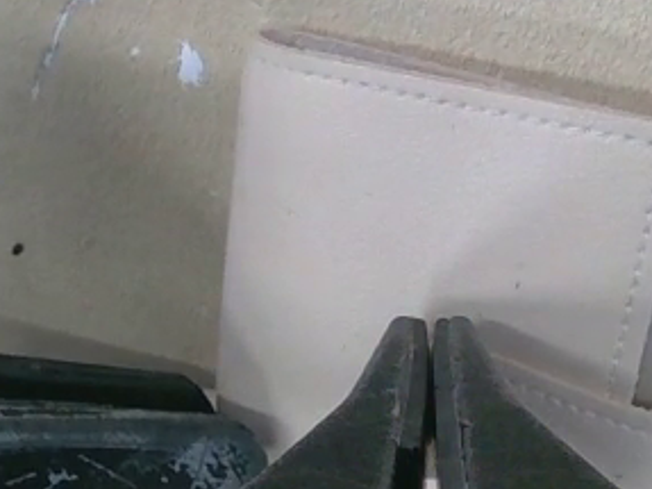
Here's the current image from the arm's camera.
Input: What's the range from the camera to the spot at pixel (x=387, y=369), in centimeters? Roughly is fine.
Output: approx. 12cm
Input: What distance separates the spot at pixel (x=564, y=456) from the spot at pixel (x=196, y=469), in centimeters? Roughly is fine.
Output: approx. 8cm
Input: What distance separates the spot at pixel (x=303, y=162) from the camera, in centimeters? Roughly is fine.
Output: approx. 17cm
